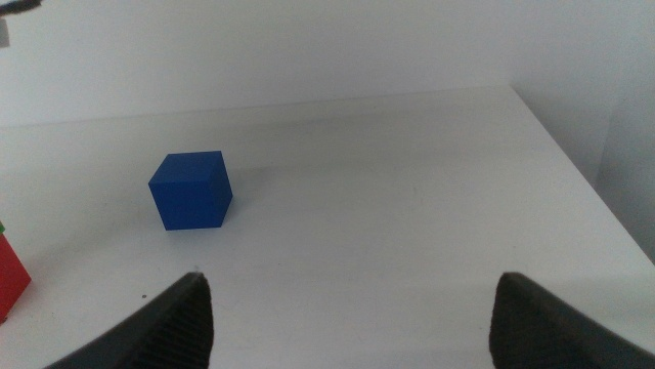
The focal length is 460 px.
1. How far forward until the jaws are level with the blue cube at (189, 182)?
266 millimeters
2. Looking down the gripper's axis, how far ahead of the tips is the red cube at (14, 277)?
211 millimeters
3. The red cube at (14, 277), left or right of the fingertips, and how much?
250 millimeters left
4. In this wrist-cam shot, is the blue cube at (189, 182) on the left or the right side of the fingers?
left
